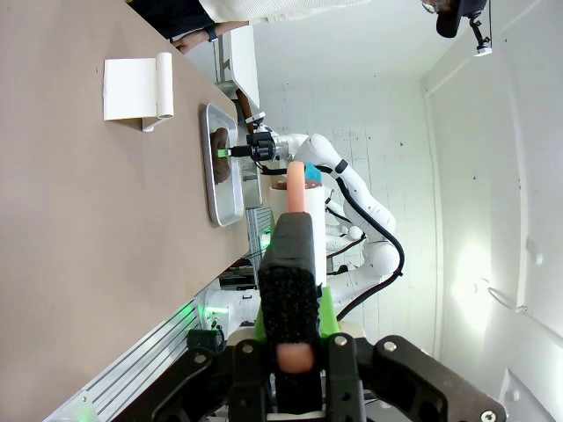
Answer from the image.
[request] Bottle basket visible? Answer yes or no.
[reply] no
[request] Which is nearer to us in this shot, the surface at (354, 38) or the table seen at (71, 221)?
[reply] table seen at (71, 221)
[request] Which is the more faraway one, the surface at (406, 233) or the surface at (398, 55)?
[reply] surface at (406, 233)
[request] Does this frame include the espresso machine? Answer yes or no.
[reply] no
